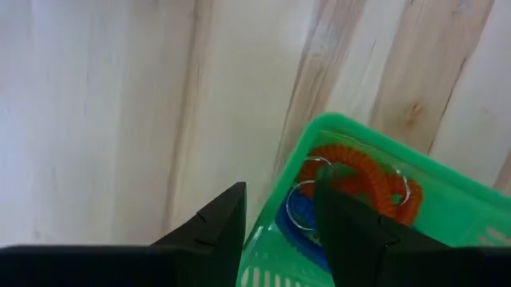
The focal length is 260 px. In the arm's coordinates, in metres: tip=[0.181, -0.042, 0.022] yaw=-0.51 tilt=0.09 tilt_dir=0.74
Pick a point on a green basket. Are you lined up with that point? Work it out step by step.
Green basket: pixel (464, 218)
Spot straight below the gripper: (274, 163)
Error right in the image ≈ 0.109 m
Error up in the image ≈ -0.032 m
Image right, in the arm's axes = (cos(yaw), sin(yaw)) = (cos(-0.51), sin(-0.51)) = (0.873, -0.488)
Image up, in the arm's axes = (-sin(yaw), cos(yaw)) = (0.488, 0.873)
Move = error right × image right + error up × image up = 0.109 × (0.873, -0.488) + (-0.032) × (0.488, 0.873) = (0.080, -0.081) m
Target = tip + move = (0.181, -0.042) + (0.080, -0.081) = (0.261, -0.123) m
Distance to move = √(0.080² + (-0.081)²) = 0.114 m
Lined up (within 0.02 m)? 0.114 ≥ 0.02, so no
